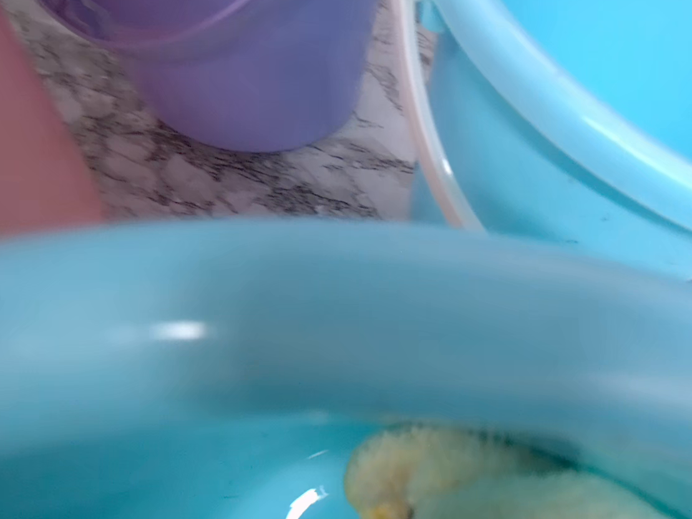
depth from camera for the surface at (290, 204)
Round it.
29 centimeters
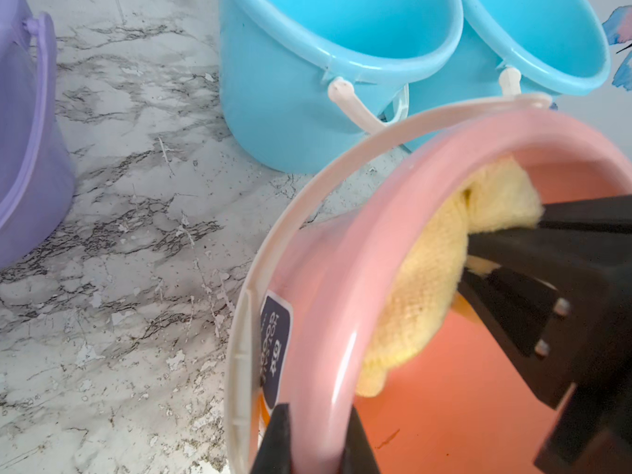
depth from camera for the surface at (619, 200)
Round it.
11 centimeters
